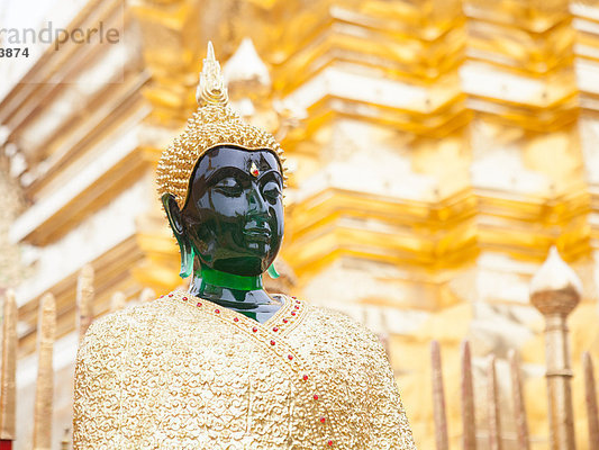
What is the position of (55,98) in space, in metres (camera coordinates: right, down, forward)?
(-1.64, -0.85, 12.96)

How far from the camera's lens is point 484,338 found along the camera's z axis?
30.1 feet

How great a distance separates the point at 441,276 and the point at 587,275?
807 millimetres

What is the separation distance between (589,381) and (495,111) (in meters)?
3.33

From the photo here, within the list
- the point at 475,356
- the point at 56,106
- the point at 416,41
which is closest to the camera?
the point at 475,356

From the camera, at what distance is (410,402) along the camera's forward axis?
9336 mm

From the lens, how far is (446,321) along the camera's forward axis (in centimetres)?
954

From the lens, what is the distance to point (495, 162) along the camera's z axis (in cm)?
1019

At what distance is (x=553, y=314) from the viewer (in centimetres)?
707

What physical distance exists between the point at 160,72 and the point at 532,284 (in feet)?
14.3

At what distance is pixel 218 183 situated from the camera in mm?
4778

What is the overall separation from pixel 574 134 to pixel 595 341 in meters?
1.40

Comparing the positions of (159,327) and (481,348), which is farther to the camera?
(481,348)

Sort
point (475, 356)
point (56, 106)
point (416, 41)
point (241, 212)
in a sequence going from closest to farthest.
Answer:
point (241, 212)
point (475, 356)
point (416, 41)
point (56, 106)

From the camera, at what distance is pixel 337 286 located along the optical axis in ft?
30.8

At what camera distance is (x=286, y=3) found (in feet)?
36.3

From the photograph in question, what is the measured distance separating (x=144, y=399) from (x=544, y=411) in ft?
16.1

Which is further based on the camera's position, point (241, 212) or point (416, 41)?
point (416, 41)

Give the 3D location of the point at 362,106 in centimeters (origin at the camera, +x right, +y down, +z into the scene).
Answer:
(33, -63, 1026)

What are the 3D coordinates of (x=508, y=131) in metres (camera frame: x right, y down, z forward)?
(1.12, -0.50, 10.36)

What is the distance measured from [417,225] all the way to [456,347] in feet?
2.98

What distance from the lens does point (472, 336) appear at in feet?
30.2

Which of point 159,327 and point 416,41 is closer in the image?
point 159,327
